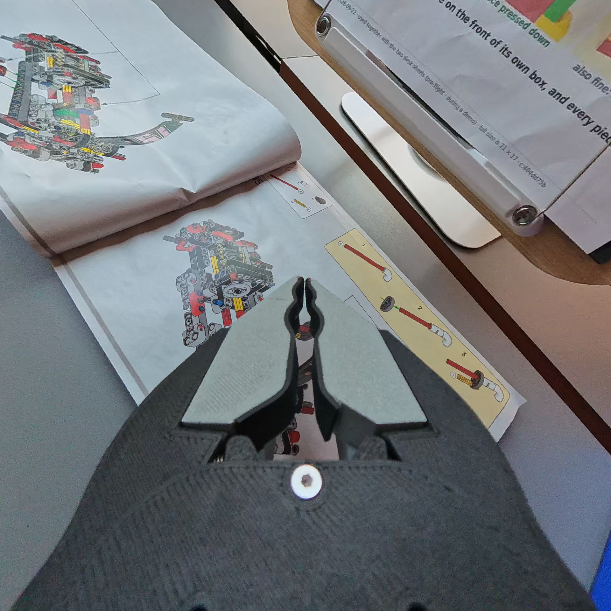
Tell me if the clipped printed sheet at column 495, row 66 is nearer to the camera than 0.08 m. No.
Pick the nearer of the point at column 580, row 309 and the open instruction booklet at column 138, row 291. Should be the open instruction booklet at column 138, row 291.
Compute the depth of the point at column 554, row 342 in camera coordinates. The depth is 0.225 m.
